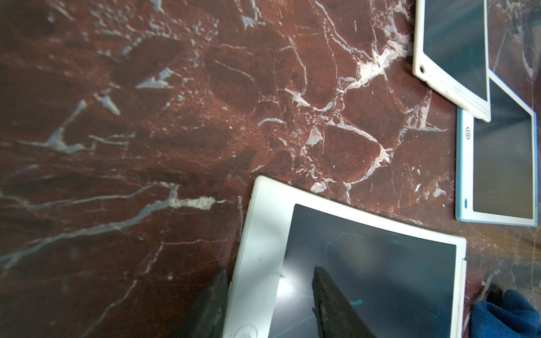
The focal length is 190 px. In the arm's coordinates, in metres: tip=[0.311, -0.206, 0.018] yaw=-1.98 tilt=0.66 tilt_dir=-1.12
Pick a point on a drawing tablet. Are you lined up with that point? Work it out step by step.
Drawing tablet: pixel (487, 154)
Where the gripper would land if it went straight down: (261, 265)
Offset right in the image ≈ 0.314 m
Offset up in the image ≈ 0.068 m
Image right, in the arm's axes = (cos(yaw), sin(yaw)) = (cos(-1.98), sin(-1.98)) = (-0.398, -0.917)
Image up, in the arm's axes = (-sin(yaw), cos(yaw)) = (0.917, -0.398)
Move = offset right × image right + offset up × image up = 0.314 × (-0.398, -0.917) + 0.068 × (0.917, -0.398) = (-0.063, -0.315) m
Goal = tip + move = (0.311, -0.206) + (-0.063, -0.315) = (0.248, -0.521) m
Length of the move = √((-0.063)² + (-0.315)²) = 0.321 m
Lined up (within 0.02 m)? 0.321 ≥ 0.02, so no
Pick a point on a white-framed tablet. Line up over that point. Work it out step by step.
White-framed tablet: pixel (395, 265)
Where the gripper would land if it went straight down: (261, 265)
Offset right in the image ≈ 0.121 m
Offset up in the image ≈ -0.025 m
Image right, in the arm's axes = (cos(yaw), sin(yaw)) = (cos(-1.98), sin(-1.98)) = (-0.398, -0.917)
Image up, in the arm's axes = (-sin(yaw), cos(yaw)) = (0.917, -0.398)
Move = offset right × image right + offset up × image up = 0.121 × (-0.398, -0.917) + (-0.025) × (0.917, -0.398) = (-0.071, -0.101) m
Goal = tip + move = (0.311, -0.206) + (-0.071, -0.101) = (0.240, -0.307) m
Length of the move = √((-0.071)² + (-0.101)²) = 0.123 m
Lined up before moving (within 0.02 m)? 0.123 ≥ 0.02, so no
